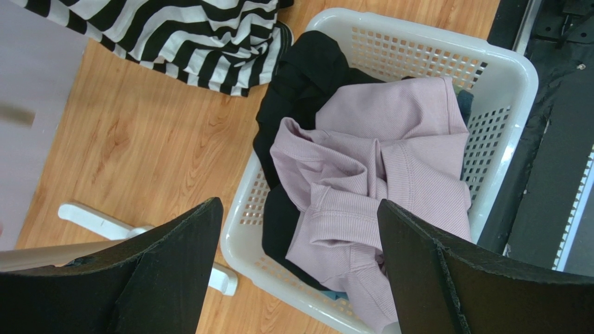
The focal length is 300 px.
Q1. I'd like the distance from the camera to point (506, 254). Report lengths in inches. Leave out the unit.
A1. 15.1

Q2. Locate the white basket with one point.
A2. (516, 76)

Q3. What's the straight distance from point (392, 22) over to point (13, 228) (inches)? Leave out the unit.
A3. 30.2

